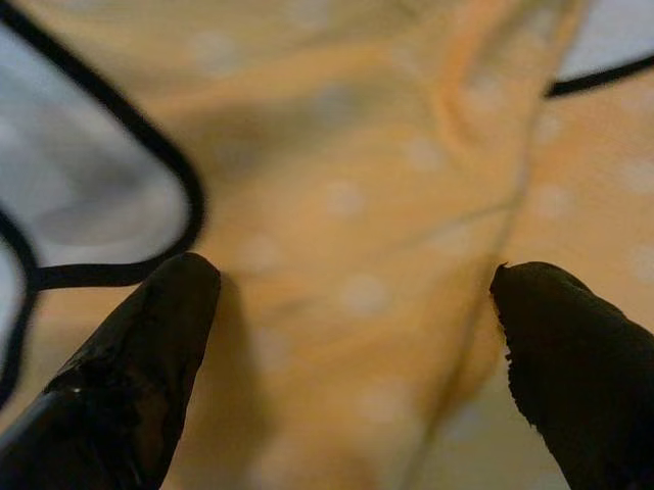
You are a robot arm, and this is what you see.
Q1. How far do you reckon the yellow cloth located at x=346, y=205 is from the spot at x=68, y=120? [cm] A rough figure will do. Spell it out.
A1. eight centimetres

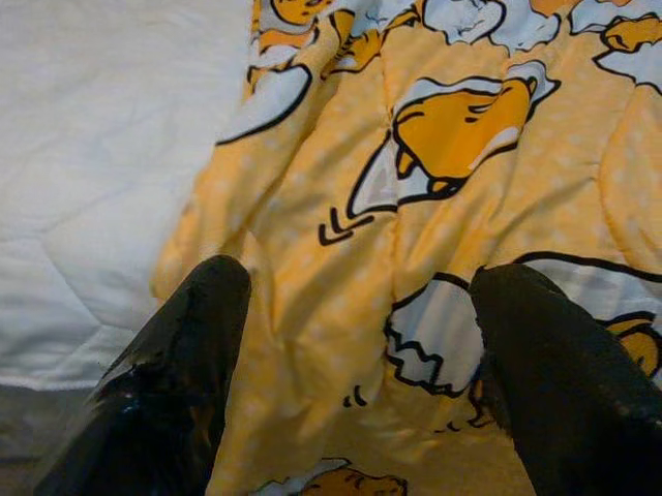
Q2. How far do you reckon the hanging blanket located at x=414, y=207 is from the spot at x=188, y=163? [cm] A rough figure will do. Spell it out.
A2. twenty-one centimetres

